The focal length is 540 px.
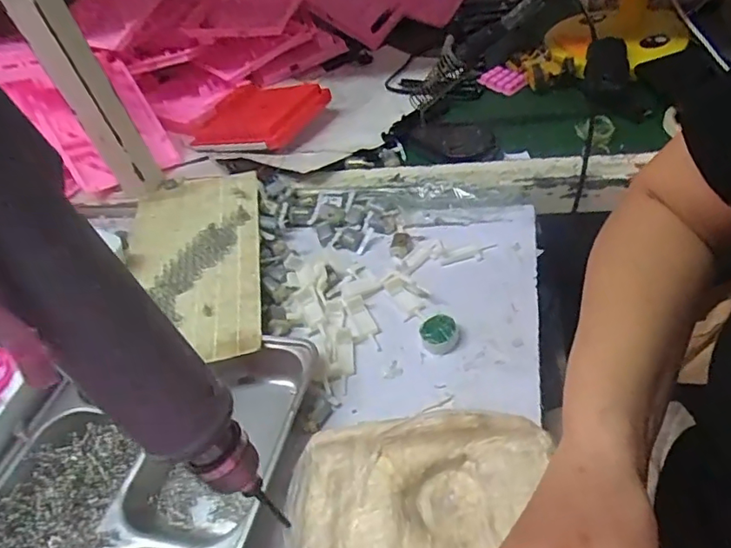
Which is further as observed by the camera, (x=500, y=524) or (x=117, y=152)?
(x=117, y=152)

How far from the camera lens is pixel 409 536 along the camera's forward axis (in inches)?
13.54

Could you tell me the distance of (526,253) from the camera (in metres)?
0.52

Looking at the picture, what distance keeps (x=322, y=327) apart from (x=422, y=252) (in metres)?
0.13

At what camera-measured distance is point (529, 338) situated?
44.7cm

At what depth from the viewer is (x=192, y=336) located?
1.576ft

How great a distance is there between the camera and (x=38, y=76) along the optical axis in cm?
66.8

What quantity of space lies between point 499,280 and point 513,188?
0.417 feet

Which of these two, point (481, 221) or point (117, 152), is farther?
point (117, 152)

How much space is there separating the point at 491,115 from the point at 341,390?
432 millimetres

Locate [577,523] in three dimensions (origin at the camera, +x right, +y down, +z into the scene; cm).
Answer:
(9.0, 10.6, 22.1)

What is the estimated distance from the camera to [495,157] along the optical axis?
0.62 metres

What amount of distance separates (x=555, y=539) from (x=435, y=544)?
0.13m

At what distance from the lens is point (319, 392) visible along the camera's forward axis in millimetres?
454

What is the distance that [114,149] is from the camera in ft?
2.15

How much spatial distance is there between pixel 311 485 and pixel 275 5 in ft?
2.39

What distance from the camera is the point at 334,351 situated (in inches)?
18.98

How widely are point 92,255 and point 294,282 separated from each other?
38.2 centimetres

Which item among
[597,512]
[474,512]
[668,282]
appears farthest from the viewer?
[474,512]

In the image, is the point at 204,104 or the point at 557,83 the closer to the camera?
the point at 557,83

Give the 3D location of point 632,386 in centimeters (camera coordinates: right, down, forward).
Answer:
(14.3, 6.0, 27.6)

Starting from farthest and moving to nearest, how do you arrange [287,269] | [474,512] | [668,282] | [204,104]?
1. [204,104]
2. [287,269]
3. [474,512]
4. [668,282]

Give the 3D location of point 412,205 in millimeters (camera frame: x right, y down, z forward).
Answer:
(53, -77, 599)
